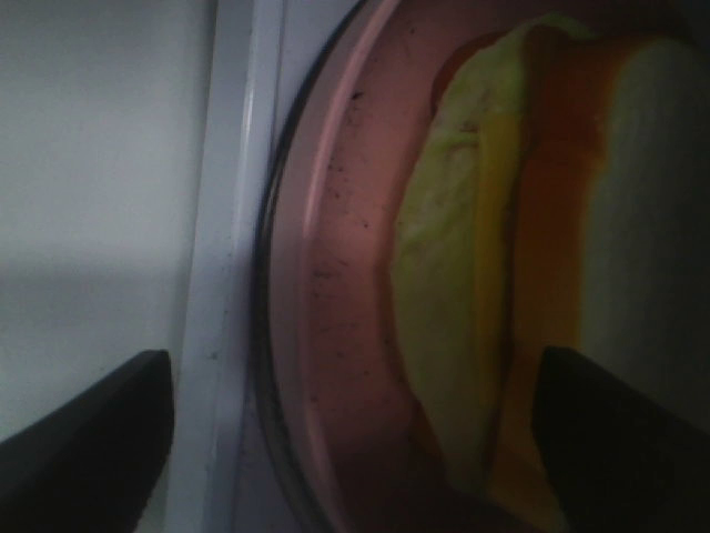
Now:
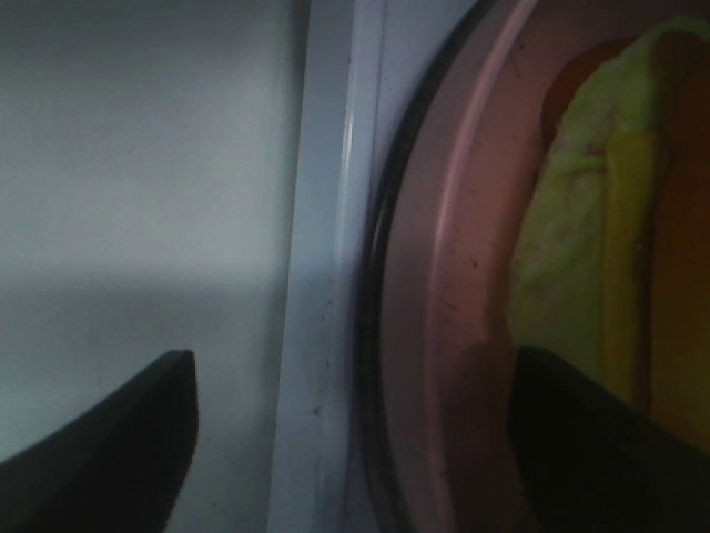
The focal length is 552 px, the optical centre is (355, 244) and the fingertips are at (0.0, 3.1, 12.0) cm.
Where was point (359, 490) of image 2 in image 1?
[254, 428]
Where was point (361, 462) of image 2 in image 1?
[254, 400]
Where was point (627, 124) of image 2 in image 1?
[499, 106]
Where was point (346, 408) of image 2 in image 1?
[242, 350]
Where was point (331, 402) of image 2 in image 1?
[228, 347]
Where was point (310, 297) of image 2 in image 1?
[211, 264]
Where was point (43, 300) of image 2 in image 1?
out of view
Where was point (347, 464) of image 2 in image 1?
[243, 406]
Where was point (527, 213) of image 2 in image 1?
[409, 182]
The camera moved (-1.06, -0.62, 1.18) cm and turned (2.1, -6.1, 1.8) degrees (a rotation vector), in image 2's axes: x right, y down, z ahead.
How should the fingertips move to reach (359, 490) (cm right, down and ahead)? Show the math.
In image 1: (254, 428)
Lens distortion: small
Without the rotation = (254, 428) rotated by (-2.1, 6.1, -1.8) degrees = (319, 450)
Disparity in x = 319 - 359 = -40 px
Pixels from centre = 319 - 355 = -36 px
Depth = (focal length × move right - pixels from centre × move ahead) / disparity = (552 × (-1.06) - (-36) × 1.18) / (-40) = (-585.12 - (-42.48)) / (-40) = -542.64 / (-40) = 13.6 cm
Right of the camera = (x - centre x) × depth / focal length = (359 - 355) × 13.6 / 552 = 0.1 cm
Down from the camera = (y - centre y) × depth / focal length = (490 - 244) × 13.6 / 552 = 6.1 cm
Offset = (right, down, depth) - fingertips = (0.1, 6.1, 13.6) - (0.0, 3.1, 12.0) = (0.1, 3.0, 1.6) cm
Would closing now pinch that exact spot? no
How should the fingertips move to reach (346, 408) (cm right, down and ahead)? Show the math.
In image 1: (242, 350)
Lens distortion: small
Without the rotation = (242, 350) rotated by (-2.1, 6.1, -1.8) degrees = (305, 372)
Disparity in x = 305 - 346 = -41 px
Pixels from centre = 305 - 355 = -50 px
Depth = (focal length × move right - pixels from centre × move ahead) / disparity = (552 × (-1.06) - (-50) × 1.18) / (-41) = (-585.12 - (-59)) / (-41) = -526.12 / (-41) = 12.8 cm
Right of the camera = (x - centre x) × depth / focal length = (346 - 355) × 12.8 / 552 = -0.2 cm
Down from the camera = (y - centre y) × depth / focal length = (408 - 244) × 12.8 / 552 = 3.8 cm
Offset = (right, down, depth) - fingertips = (-0.2, 3.8, 12.8) - (0.0, 3.1, 12.0) = (-0.2, 0.7, 0.8) cm
Would closing now pinch that exact spot? yes
